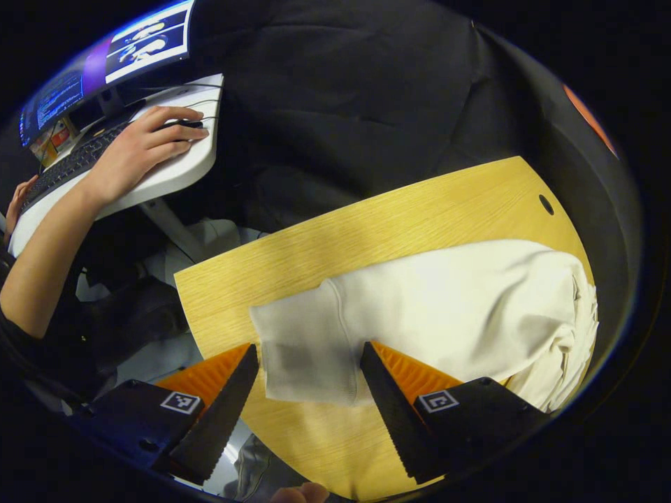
Find the distance between the cuff seen at 301,356 and the camera. Measure in mm. Roughly is fine. Answer in a sentence.
=> The cuff seen at 301,356 appears at a camera distance of 135 millimeters.
When you look at this photo, can you tell me which of the two, the point at 251,375 or the white desk seen at 175,175, is positioned farther away from the camera that took it? Answer in a sentence.
=> Looking at the point at 251,375 and the white desk seen at 175,175, the one further back is the white desk seen at 175,175.
What's the z-distance of the point at 224,232 from the camera? Measure in mm. Roughly is fine. Answer in a sentence.
=> The point at 224,232 is at a depth of 1009 millimeters.
